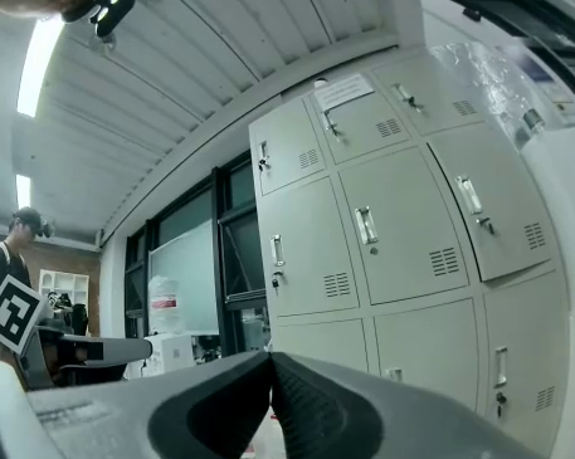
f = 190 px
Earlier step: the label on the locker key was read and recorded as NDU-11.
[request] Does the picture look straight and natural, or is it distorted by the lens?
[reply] It is distorted by a wide-angle lens, with straight lines such as the locker edges looking tilted and curved.
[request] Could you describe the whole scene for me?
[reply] A tall set of pale metal lockers with handles, keys and vents fills the right side, under a ridged white ceiling with bright strip lights. Dark-framed windows run along the wall, with a large water bottle standing in front of them. At the far left, a person with something on their head stands near a black-and-white square marker, and dark gripper fingers are at the bottom edge.
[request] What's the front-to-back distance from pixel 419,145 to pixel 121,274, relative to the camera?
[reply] 226.8 centimeters
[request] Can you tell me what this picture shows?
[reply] It shows a tilted, wide-angle view of a room with a bank of pale metal lockers, dark-framed windows and a person at the far left, with dark gripper fingers at the bottom.
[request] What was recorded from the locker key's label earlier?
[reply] The label was recorded as NDU-11.
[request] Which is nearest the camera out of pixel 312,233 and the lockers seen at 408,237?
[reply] the lockers seen at 408,237
